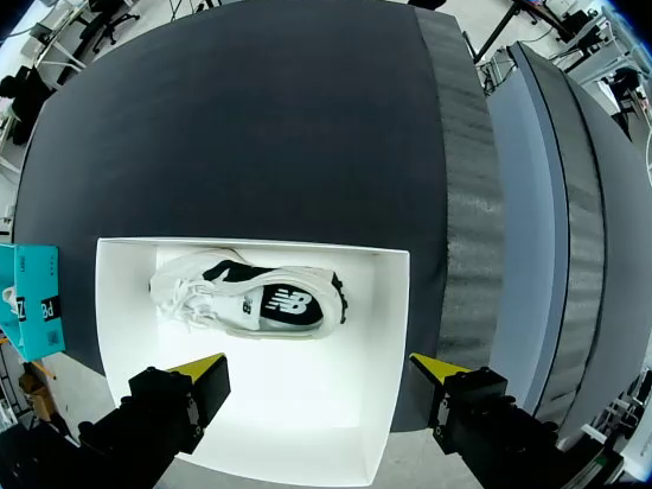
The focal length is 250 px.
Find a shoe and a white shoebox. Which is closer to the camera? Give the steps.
Shoe: pixel (206, 290), depth ≈ 28.9 cm
White shoebox: pixel (304, 418), depth ≈ 36.6 cm
Compare the depths: 28.9 < 36.6
Answer: shoe
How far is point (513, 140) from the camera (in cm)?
35.3
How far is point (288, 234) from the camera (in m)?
0.365
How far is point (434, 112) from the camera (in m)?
0.355
